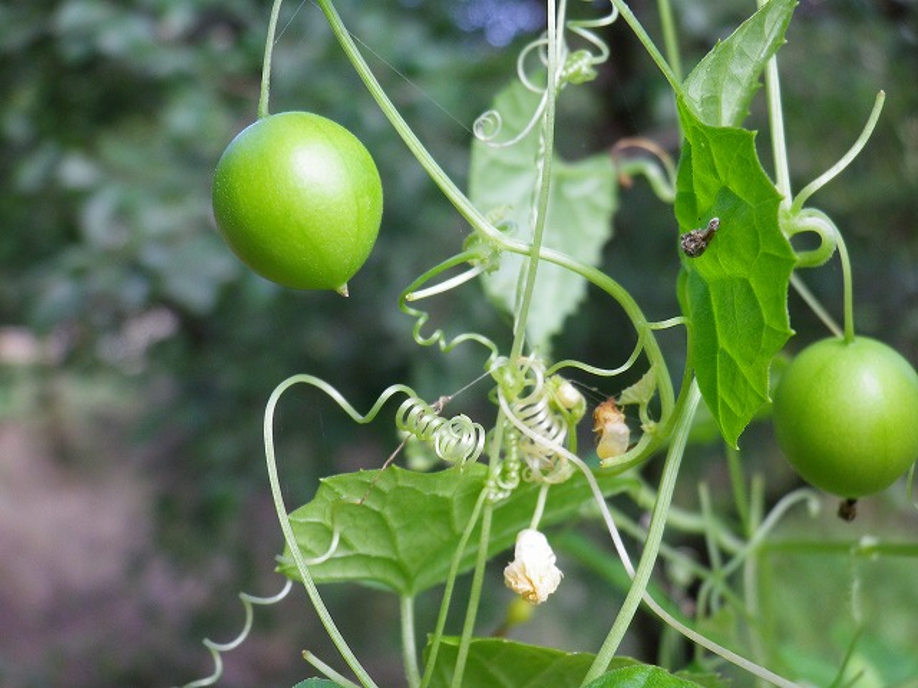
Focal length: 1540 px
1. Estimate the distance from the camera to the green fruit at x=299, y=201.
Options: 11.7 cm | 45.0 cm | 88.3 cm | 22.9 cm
11.7 cm
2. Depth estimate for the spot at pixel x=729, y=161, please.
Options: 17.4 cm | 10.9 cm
10.9 cm
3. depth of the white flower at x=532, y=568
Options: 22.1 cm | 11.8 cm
11.8 cm
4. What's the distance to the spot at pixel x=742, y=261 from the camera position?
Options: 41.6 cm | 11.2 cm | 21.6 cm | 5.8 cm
11.2 cm
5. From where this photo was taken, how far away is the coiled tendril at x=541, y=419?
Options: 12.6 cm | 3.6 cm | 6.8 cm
12.6 cm
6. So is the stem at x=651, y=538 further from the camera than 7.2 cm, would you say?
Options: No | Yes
Yes
